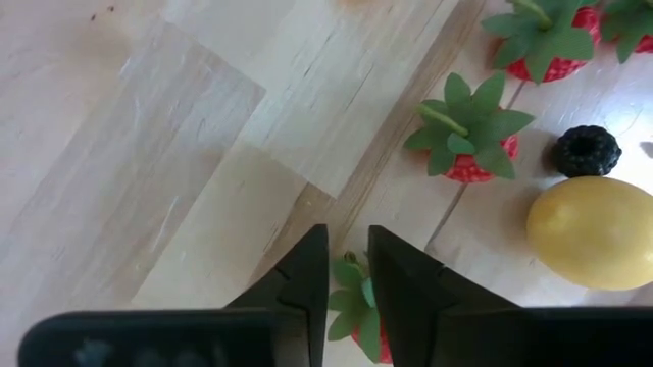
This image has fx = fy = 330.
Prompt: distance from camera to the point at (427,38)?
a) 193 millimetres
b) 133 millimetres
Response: b) 133 millimetres

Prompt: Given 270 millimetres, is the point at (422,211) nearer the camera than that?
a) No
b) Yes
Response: b) Yes

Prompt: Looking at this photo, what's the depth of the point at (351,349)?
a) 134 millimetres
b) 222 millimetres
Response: a) 134 millimetres

